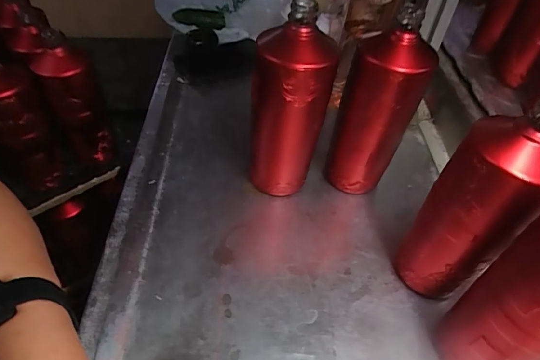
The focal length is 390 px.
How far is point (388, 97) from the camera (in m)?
0.424
